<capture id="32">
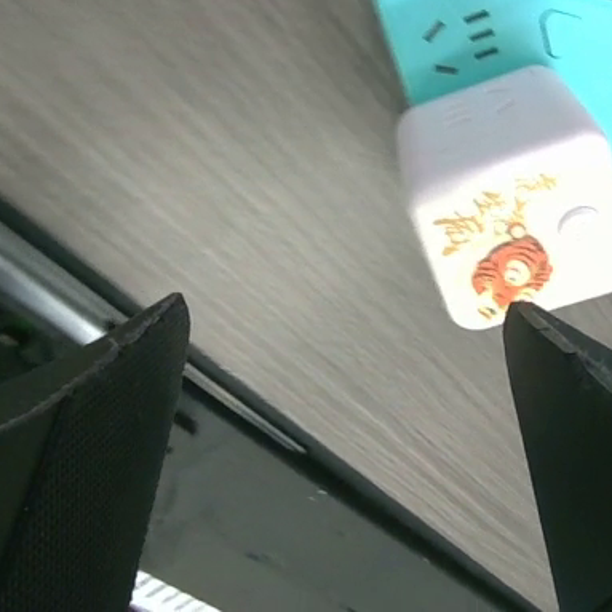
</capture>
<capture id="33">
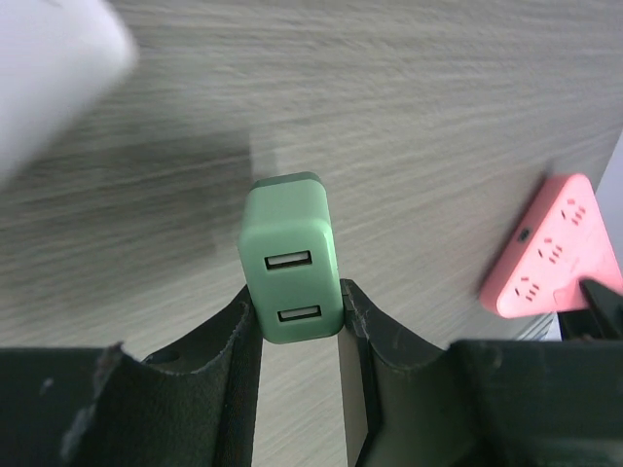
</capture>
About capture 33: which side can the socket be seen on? right
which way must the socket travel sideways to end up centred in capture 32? left
